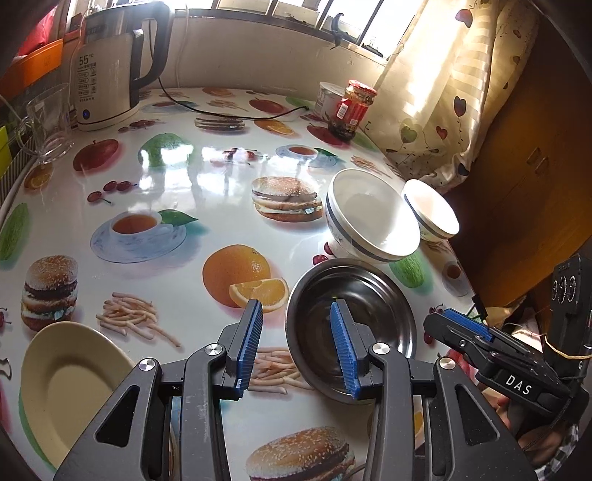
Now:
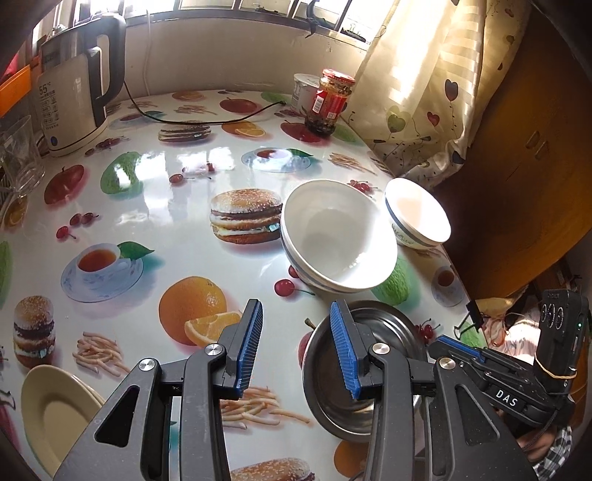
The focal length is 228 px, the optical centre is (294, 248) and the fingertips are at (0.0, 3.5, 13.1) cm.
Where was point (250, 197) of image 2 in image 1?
[286, 183]
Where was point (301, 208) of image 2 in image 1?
[338, 193]
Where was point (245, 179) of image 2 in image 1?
[280, 168]
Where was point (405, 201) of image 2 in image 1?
[420, 199]
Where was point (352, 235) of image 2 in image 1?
[380, 219]
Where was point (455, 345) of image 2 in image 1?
[460, 320]
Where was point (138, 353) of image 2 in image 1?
[178, 314]
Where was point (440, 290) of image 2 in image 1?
[449, 281]
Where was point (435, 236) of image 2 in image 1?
[446, 230]
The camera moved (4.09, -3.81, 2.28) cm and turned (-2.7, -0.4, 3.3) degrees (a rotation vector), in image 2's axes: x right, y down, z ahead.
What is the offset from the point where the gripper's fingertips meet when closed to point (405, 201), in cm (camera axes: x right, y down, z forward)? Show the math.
Match in image 1: (420, 199)
Lens distortion: too large to triangulate
Depth ≈ 30.2 cm
Right of the camera ≈ 16.4 cm
Down from the camera ≈ -6.9 cm
From the fingertips = (right, down, depth) − fingertips = (16.4, -6.9, 30.2) − (0.0, 3.5, 13.1) = (16.4, -10.4, 17.1) cm
Between the fingers? no
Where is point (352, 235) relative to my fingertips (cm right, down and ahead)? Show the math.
Match in image 1: (380, 219)
Lens distortion: too large to triangulate
Depth ≈ 22.7 cm
Right of the camera = (x − centre x) × depth ÷ focal length = (352 − 294) × 22.7 ÷ 228 = 5.8 cm
Down from the camera = (y − centre y) × depth ÷ focal length = (235 − 248) × 22.7 ÷ 228 = -1.3 cm
From the fingertips = (right, down, depth) − fingertips = (5.8, -1.3, 22.7) − (0.0, 3.5, 13.1) = (5.8, -4.8, 9.6) cm
Between the fingers? no
